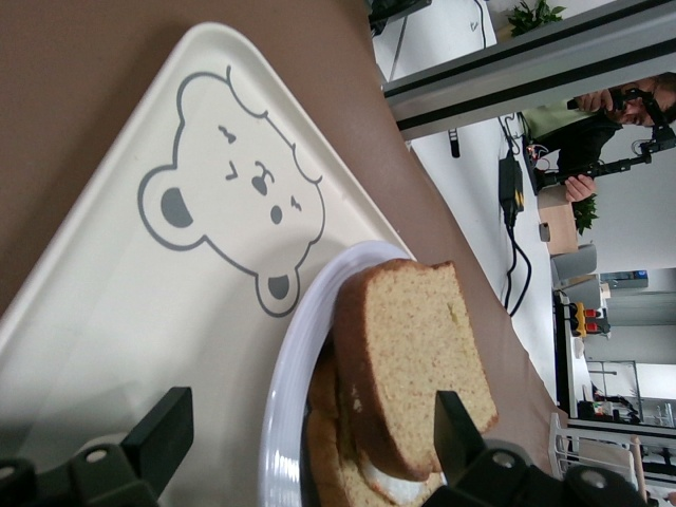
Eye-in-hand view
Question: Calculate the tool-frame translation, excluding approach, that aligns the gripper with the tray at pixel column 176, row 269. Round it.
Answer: left by 0.06 m; up by 0.06 m

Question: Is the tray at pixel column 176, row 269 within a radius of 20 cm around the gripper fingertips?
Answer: yes

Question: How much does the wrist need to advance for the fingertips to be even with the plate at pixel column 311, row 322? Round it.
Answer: 0.03 m

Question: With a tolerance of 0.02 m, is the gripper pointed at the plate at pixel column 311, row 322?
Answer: no

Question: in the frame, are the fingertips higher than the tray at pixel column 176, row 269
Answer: no

